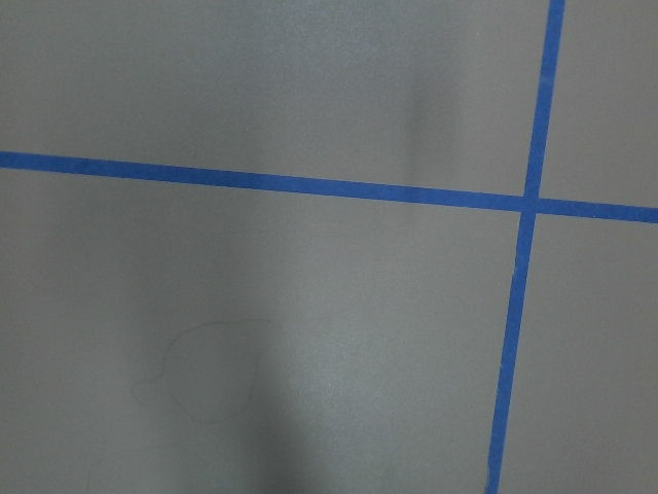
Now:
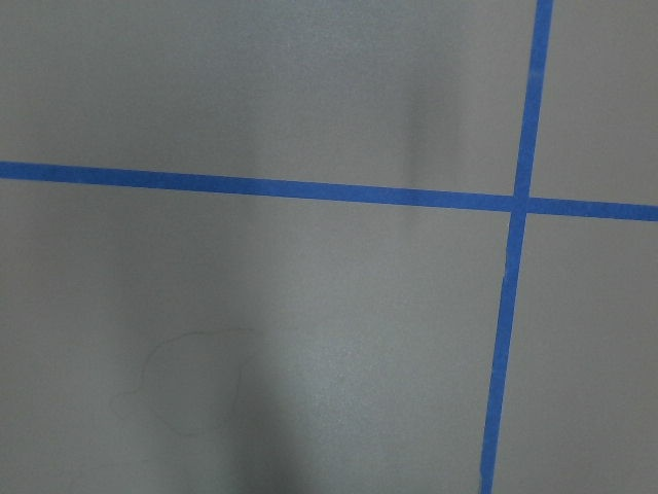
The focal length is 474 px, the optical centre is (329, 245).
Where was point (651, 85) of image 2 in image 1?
[657, 93]
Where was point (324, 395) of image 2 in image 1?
[337, 386]
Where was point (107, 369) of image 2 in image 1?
[130, 356]
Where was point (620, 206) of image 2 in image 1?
[626, 208]
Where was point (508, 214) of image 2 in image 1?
[518, 214]
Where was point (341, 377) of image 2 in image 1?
[355, 368]
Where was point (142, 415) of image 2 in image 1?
[162, 401]
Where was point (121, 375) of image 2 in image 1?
[143, 362]
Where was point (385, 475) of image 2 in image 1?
[395, 466]
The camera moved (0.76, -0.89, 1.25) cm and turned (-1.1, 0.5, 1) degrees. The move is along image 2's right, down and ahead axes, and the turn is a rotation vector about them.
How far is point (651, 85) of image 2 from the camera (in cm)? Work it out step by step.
Same point in image 1: (657, 93)
Lens distortion: small
Corrected for the turn = (657, 93) rotated by (1.1, -0.5, -1) degrees = (650, 78)
Disparity in y = 78 - 85 = -7 px, too small to triangulate
Depth ~ 29.1 cm
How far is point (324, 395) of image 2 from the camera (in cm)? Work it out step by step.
Same point in image 1: (337, 386)
Lens distortion: small
Corrected for the turn = (337, 386) rotated by (1.1, -0.5, -1) degrees = (335, 376)
Disparity in y = 376 - 395 = -19 px
Pixels from centre = 376 - 245 = 131 px
Depth = (focal length * move down - pixels from centre * move ahead) / disparity = (474 * (-0.89) - 131 * 1.25) / (-19) = (-421.86 - 163.75) / (-19) = -585.61 / (-19) = 30.8 cm
